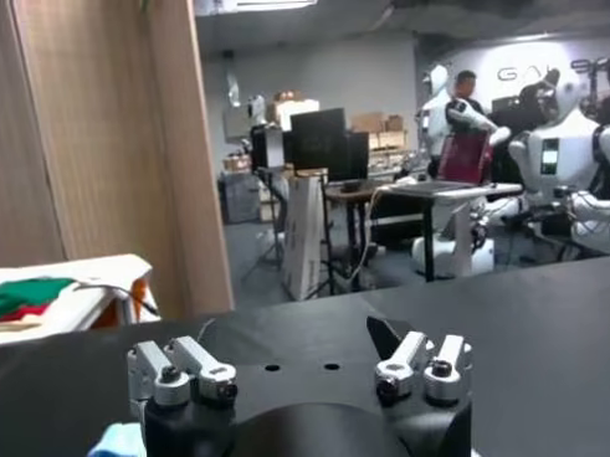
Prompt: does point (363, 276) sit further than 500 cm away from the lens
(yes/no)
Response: No.

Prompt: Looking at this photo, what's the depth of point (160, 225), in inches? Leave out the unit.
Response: 75.5

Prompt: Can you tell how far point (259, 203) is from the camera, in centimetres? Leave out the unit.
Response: 604.7

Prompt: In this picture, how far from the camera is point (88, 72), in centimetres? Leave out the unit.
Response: 164.0

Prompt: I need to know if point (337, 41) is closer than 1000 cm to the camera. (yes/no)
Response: Yes.

